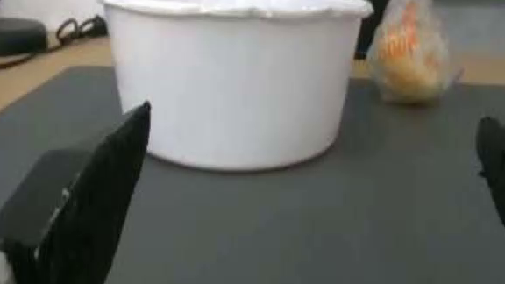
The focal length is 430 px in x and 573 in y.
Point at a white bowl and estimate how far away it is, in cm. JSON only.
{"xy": [240, 66], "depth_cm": 27.4}
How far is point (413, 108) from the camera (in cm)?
46.8
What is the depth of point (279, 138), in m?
0.301
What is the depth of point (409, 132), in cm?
40.3
